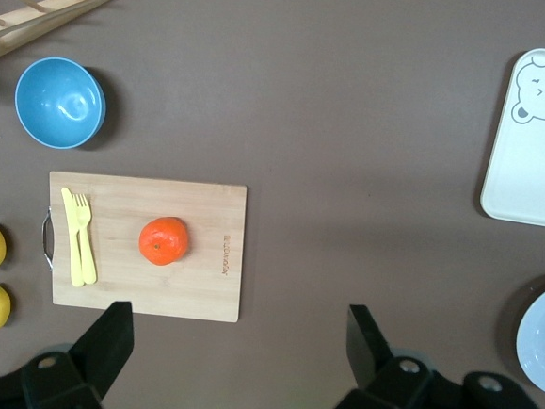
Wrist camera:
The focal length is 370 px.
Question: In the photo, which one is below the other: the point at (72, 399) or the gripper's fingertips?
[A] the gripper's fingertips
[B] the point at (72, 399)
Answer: B

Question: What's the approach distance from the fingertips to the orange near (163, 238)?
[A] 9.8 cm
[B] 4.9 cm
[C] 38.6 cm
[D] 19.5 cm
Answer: C

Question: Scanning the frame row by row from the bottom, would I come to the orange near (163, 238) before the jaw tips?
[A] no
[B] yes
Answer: A

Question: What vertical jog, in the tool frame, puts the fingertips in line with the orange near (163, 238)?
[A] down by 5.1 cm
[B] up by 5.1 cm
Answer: A

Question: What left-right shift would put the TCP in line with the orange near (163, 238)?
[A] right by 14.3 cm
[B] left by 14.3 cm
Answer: B

